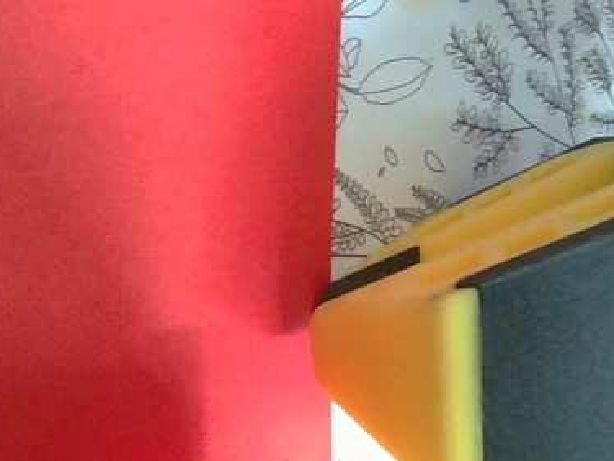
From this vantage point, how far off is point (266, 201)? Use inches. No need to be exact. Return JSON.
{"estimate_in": 5}
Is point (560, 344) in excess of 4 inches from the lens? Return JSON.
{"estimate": false}
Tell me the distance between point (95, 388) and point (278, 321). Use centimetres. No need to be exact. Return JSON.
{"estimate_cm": 4}
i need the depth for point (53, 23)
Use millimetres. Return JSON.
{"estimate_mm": 92}
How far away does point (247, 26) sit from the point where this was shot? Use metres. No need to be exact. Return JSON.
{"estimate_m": 0.11}
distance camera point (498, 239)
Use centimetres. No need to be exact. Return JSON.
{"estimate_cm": 10}
